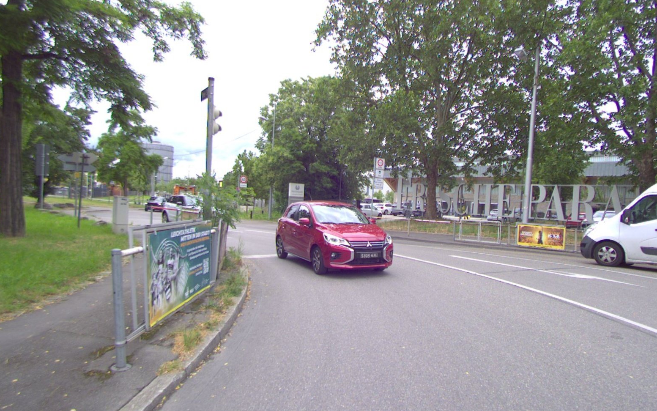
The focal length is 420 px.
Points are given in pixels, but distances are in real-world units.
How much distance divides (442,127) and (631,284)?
733 inches

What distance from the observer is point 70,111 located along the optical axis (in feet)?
128

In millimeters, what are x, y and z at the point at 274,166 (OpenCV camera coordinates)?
(-4684, -3194, 36258)

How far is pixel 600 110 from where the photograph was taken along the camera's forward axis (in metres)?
20.8

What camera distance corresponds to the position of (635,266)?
37.2ft

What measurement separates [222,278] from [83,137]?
42579 millimetres

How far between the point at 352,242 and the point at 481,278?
8.88 ft

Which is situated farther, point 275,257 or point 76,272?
point 275,257

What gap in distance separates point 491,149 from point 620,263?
1815 centimetres

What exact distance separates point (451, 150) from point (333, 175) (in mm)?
17084

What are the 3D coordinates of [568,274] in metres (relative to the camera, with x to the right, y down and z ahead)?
(5.22, 1.44, 9.09)

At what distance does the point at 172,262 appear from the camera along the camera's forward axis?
4.50m

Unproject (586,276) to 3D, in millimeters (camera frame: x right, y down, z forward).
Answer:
(5441, 1443, 8810)

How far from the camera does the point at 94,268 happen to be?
22.9 ft

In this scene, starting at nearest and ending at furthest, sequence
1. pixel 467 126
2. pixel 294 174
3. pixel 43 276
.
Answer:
pixel 43 276
pixel 467 126
pixel 294 174

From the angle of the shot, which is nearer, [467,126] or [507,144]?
[467,126]

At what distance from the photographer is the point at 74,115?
39.7 meters

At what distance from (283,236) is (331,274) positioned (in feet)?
8.09

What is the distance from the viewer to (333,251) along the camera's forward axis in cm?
797

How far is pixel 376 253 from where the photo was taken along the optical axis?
27.5 feet

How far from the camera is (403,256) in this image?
1150cm

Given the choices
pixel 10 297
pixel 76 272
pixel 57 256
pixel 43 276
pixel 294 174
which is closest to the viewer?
pixel 10 297

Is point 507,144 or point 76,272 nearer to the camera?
point 76,272
